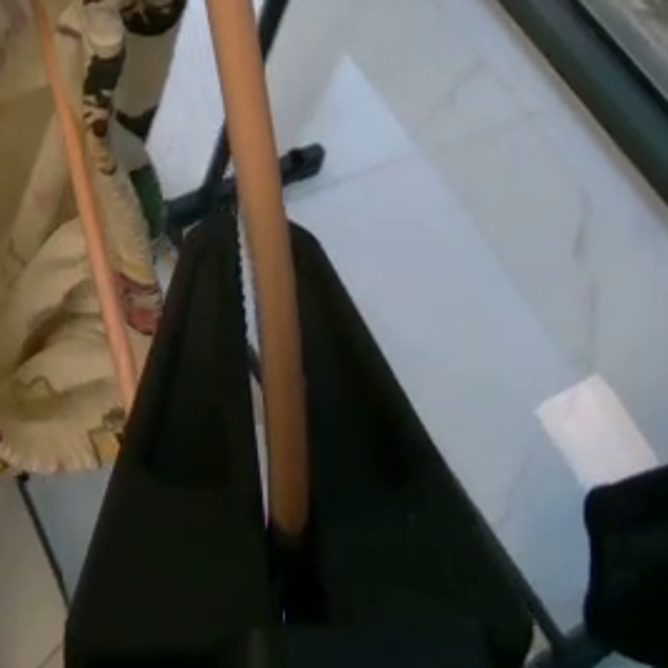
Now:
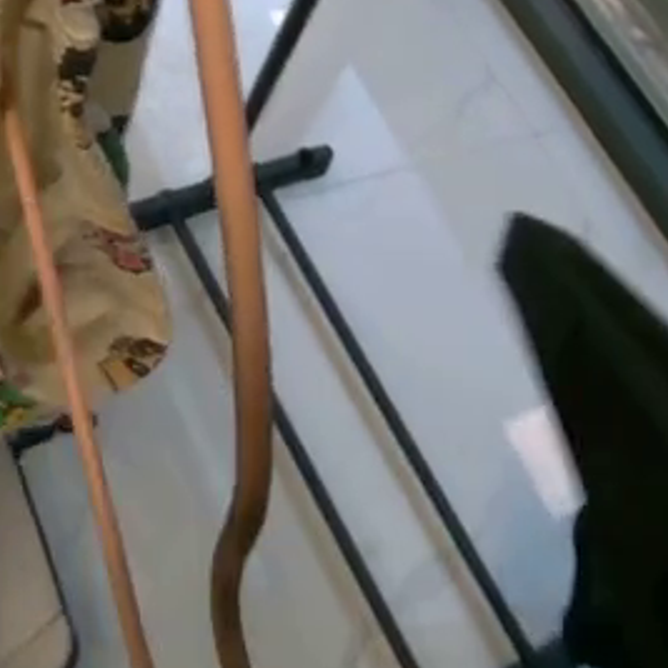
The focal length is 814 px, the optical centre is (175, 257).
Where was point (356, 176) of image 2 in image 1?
[353, 171]
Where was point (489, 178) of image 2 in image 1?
[488, 161]
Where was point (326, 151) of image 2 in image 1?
[318, 150]
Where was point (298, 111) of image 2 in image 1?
[290, 111]
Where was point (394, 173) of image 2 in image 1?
[396, 166]
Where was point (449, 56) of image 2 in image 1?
[444, 43]
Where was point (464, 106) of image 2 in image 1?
[463, 92]
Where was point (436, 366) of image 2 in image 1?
[452, 357]
